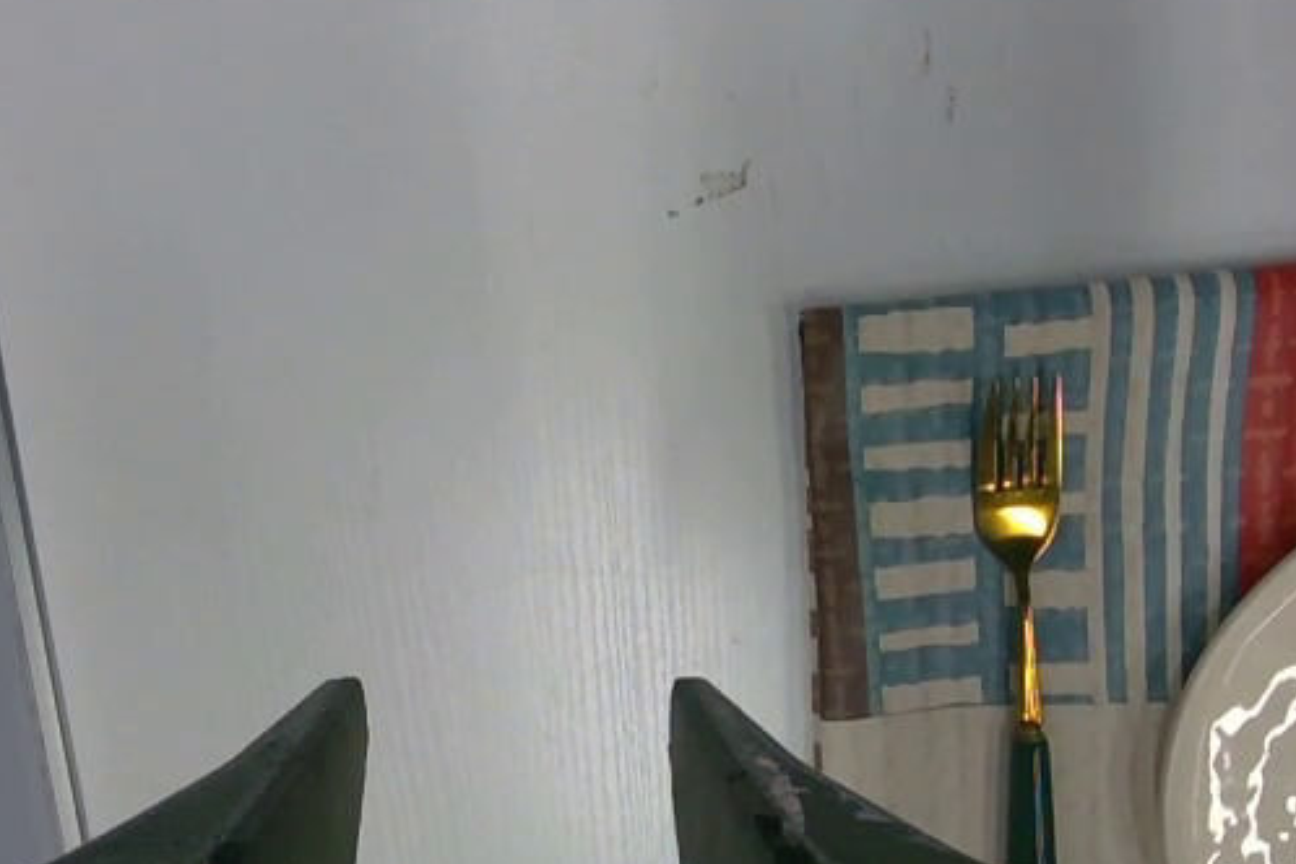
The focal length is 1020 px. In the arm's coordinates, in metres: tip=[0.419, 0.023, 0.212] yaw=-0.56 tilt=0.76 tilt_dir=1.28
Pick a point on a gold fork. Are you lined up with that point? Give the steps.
Gold fork: pixel (1018, 448)
Where the gripper would land if it went straight down: (664, 535)
Offset right in the picture ≈ 0.105 m
Offset up in the picture ≈ 0.028 m
Picture right, in the arm's axes = (cos(yaw), sin(yaw)) = (cos(-0.56), sin(-0.56)) = (0.847, -0.531)
Picture up, in the arm's axes = (-sin(yaw), cos(yaw)) = (0.531, 0.847)
Move = offset right * picture right + offset up * picture up = 0.105 * (0.847, -0.531) + 0.028 * (0.531, 0.847) = (0.104, -0.032) m
New position = tip + move = (0.419, 0.023) + (0.104, -0.032) = (0.523, -0.009) m
Distance to move = sqrt(0.104^2 + (-0.032)^2) = 0.109 m
Lined up (within 0.02 m)? 0.109 >= 0.02, so no
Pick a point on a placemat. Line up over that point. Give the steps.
Placemat: pixel (1203, 381)
Where the gripper would land if it went straight down: (664, 535)
Offset right in the picture ≈ 0.153 m
Offset up in the picture ≈ 0.048 m
Picture right, in the arm's axes = (cos(yaw), sin(yaw)) = (cos(-0.56), sin(-0.56)) = (0.847, -0.531)
Picture up, in the arm's axes = (-sin(yaw), cos(yaw)) = (0.531, 0.847)
Move = offset right * picture right + offset up * picture up = 0.153 * (0.847, -0.531) + 0.048 * (0.531, 0.847) = (0.155, -0.041) m
New position = tip + move = (0.419, 0.023) + (0.155, -0.041) = (0.574, -0.018) m
Distance to move = sqrt(0.155^2 + (-0.041)^2) = 0.160 m
Lined up before moving (within 0.02 m)? 0.160 >= 0.02, so no
